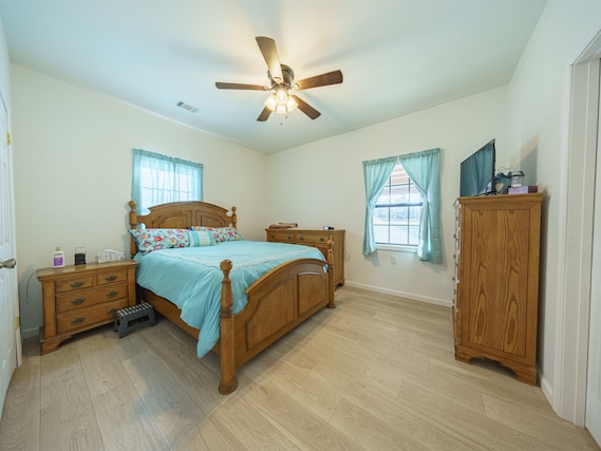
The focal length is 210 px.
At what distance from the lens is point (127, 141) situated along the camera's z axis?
2749mm

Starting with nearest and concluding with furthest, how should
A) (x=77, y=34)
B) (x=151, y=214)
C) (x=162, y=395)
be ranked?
1. (x=162, y=395)
2. (x=77, y=34)
3. (x=151, y=214)

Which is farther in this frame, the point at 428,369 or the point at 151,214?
the point at 151,214

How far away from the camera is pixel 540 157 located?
1536 millimetres

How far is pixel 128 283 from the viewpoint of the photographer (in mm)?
2329

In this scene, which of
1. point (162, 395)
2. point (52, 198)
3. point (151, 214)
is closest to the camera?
point (162, 395)

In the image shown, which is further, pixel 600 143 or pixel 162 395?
pixel 162 395

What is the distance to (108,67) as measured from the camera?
2.10 m

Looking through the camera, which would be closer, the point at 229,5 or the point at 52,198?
the point at 229,5

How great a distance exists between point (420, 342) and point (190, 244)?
2968 millimetres

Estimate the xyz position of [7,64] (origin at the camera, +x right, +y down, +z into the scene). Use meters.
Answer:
(-2.56, -1.41, 1.88)

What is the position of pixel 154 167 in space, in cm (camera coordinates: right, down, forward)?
(-205, -82, 299)

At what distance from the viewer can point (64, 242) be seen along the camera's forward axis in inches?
91.5

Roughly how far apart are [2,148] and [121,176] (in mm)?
1178

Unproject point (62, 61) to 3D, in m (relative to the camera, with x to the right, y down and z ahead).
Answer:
(-2.26, -1.56, 2.04)

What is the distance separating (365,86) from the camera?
232cm

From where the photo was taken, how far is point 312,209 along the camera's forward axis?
398 centimetres

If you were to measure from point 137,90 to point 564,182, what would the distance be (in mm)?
3848

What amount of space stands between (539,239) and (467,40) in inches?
67.0

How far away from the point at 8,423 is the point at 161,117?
128 inches

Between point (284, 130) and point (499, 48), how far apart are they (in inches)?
101

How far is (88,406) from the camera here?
133 cm

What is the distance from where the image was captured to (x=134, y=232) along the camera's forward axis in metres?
2.67
